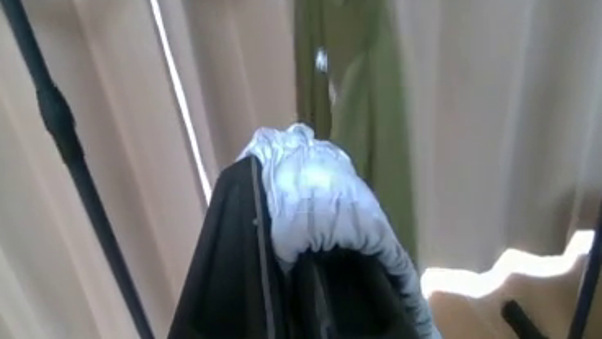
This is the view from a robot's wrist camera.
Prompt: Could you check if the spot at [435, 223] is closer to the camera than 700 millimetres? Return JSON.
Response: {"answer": false}

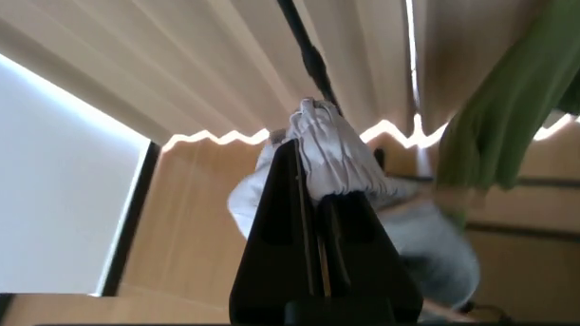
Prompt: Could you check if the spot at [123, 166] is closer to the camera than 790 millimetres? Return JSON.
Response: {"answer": false}

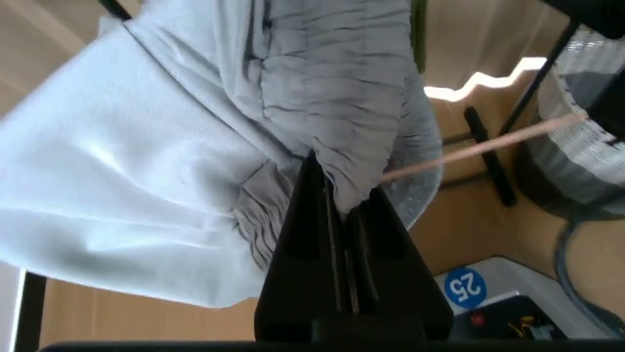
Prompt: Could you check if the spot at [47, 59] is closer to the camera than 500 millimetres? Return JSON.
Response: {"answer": false}

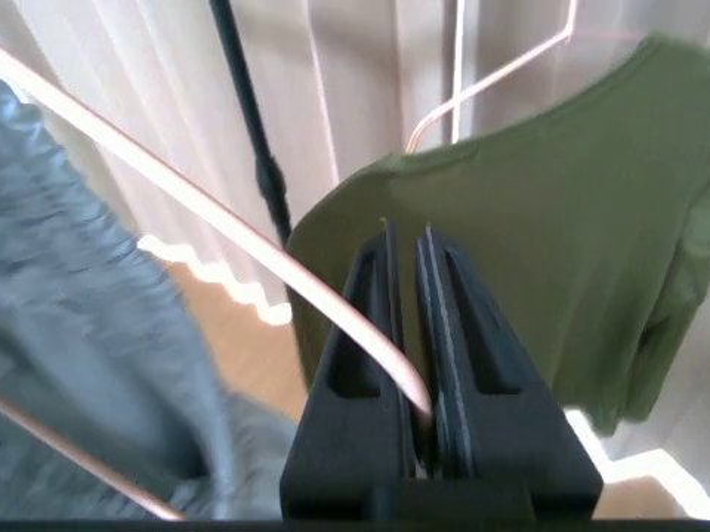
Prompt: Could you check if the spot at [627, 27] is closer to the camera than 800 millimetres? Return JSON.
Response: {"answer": true}

